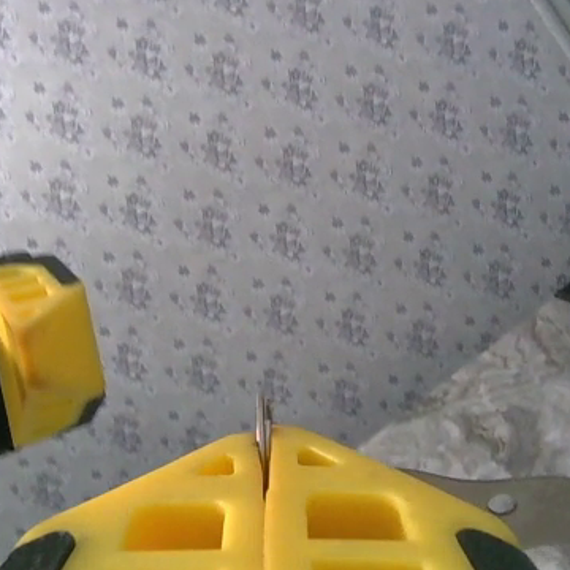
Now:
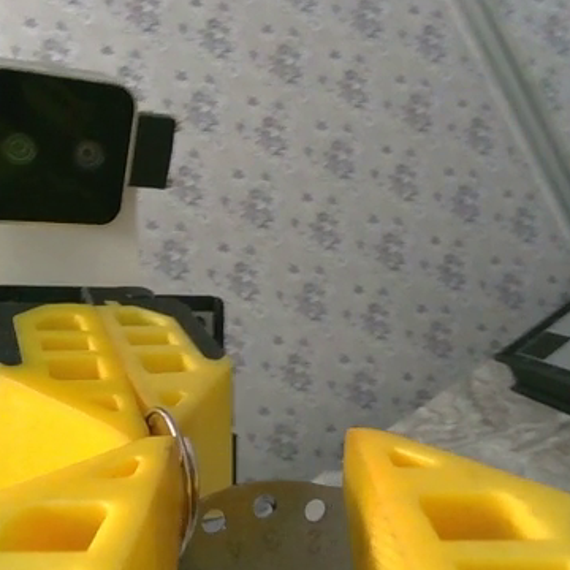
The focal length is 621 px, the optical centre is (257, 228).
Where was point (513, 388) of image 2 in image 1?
out of view
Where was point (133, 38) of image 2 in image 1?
[147, 8]
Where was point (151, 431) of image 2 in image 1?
moved
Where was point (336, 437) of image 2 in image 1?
[400, 388]
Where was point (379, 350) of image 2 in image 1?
[436, 297]
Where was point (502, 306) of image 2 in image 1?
[567, 238]
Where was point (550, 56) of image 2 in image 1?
out of view
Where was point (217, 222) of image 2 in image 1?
[254, 184]
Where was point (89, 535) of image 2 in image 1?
on the gripper
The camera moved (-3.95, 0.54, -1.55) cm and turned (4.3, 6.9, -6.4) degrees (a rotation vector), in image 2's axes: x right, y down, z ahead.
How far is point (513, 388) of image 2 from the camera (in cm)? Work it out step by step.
Match in image 1: out of view, so can't triangulate
Estimated depth ≈ 65.1 cm
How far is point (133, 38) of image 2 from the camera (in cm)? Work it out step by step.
Match in image 1: (147, 8)
Lens distortion: small
Corrected for the turn = (147, 8) rotated by (-4.3, -6.9, 6.4) degrees = (95, 39)
Parallax in x = 95 - 133 = -38 px
Pixels from centre = 95 - 257 = -162 px
Depth = (focal length · move right - pixels from centre · move ahead) / parallax = (621 · (-3.95) - (-162) · (-1.55)) / (-38) = (-2452.95 - 251.1) / (-38) = -2704.05 / (-38) = 71.2 cm
